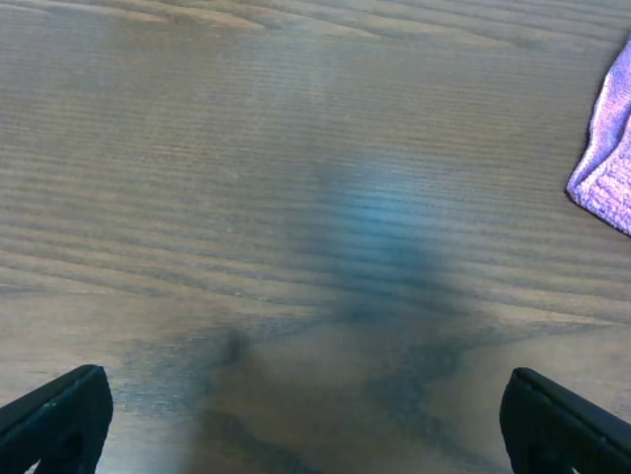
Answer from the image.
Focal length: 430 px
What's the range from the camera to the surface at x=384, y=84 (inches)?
9.9 in.

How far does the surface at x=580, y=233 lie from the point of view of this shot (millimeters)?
215 mm.

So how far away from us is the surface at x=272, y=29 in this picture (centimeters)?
26.7 cm.

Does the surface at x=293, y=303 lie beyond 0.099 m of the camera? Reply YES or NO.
YES.

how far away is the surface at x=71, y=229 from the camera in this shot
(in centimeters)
19.4 cm.

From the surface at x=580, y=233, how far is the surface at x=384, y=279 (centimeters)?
10.4 cm.

